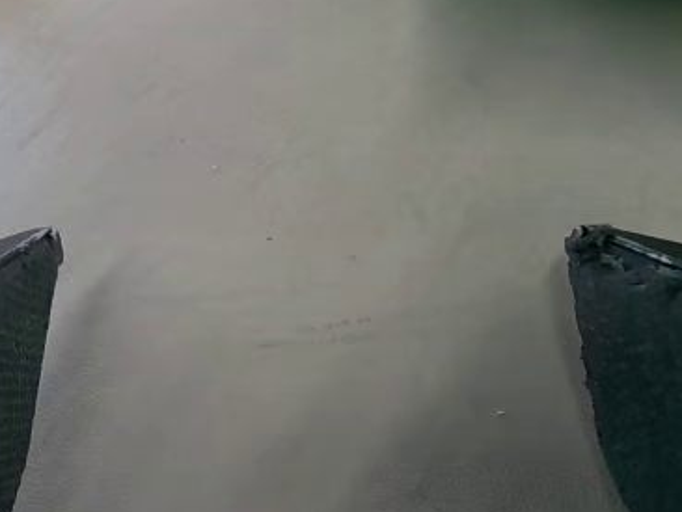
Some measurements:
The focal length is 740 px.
Point column 565, row 416 appears at a camera distance of ten centimetres.
From the lens, point column 181, row 360 is about eleven centimetres away.
Measured from the camera, the closer of point column 185, row 190 and point column 548, row 509 is point column 548, row 509.
The depth of point column 563, row 470 is ten centimetres.
